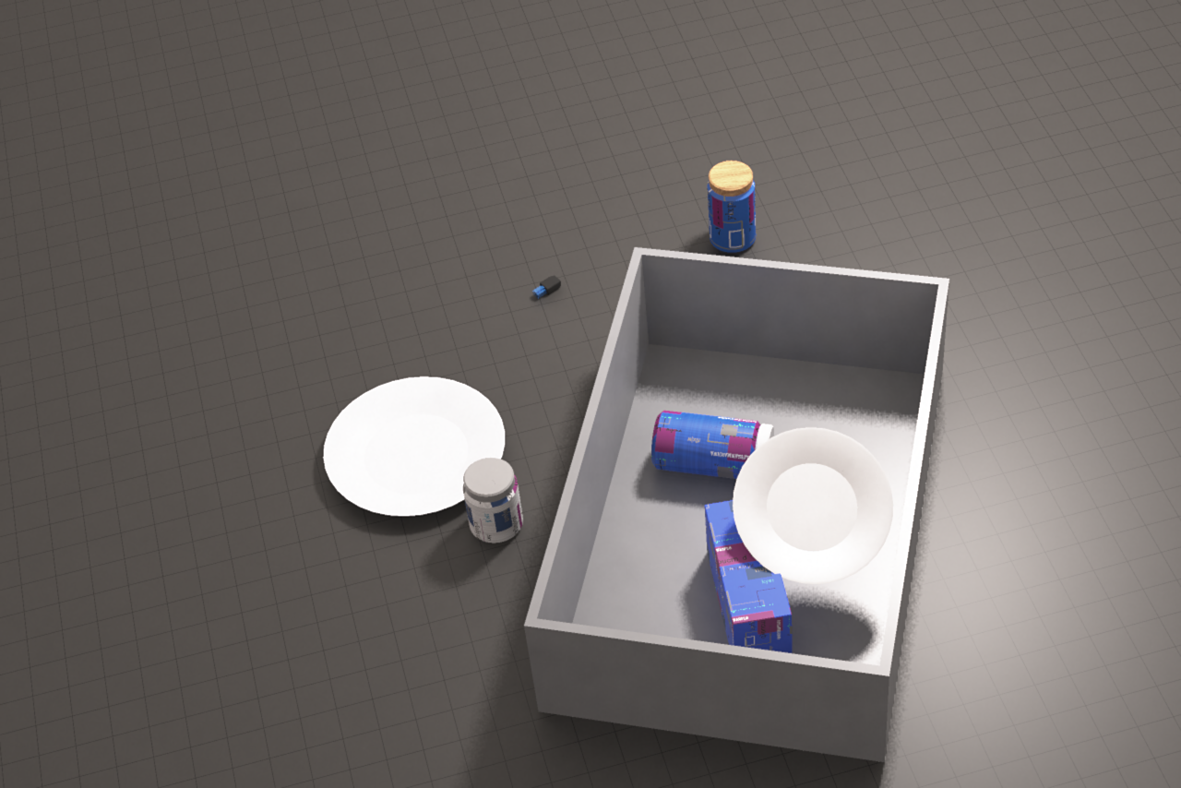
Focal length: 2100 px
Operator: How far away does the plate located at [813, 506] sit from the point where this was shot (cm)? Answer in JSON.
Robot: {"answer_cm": 246}
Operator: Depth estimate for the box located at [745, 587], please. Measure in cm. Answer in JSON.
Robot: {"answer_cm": 241}
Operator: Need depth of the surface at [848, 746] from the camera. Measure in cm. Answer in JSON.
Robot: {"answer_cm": 235}
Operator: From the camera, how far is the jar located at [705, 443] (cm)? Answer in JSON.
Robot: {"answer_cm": 259}
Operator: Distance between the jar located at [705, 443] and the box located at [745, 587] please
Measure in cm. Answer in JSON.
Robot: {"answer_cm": 25}
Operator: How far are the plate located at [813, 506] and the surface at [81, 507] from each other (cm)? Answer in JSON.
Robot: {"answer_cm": 94}
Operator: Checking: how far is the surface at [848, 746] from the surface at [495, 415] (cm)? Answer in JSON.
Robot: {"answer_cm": 66}
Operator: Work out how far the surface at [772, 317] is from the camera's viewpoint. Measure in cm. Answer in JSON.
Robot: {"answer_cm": 272}
